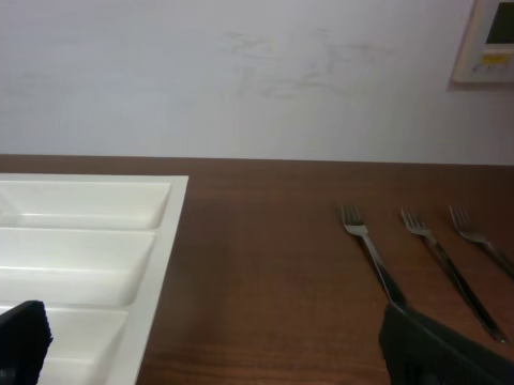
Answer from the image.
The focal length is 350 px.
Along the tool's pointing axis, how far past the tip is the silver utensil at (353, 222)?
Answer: Looks like 31.4 cm.
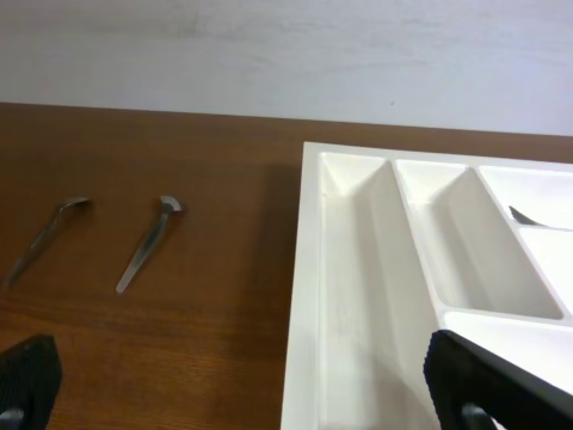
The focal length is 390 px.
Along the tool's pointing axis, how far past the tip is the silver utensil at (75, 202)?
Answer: Looks like 30.9 cm.
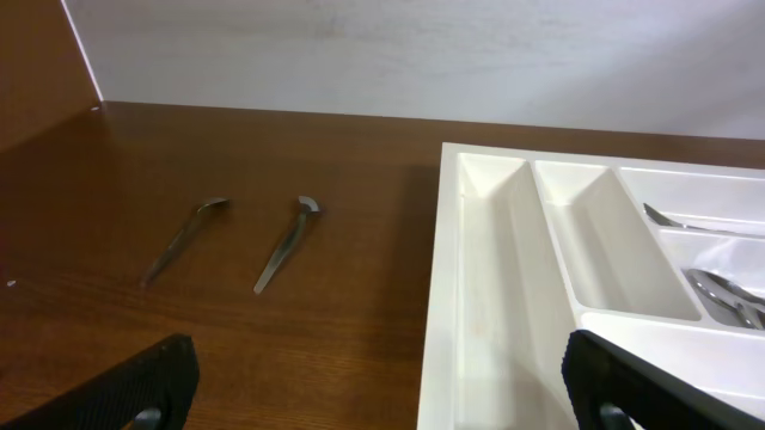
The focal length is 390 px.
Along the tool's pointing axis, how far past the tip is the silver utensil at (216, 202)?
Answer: Looks like 31.1 cm.
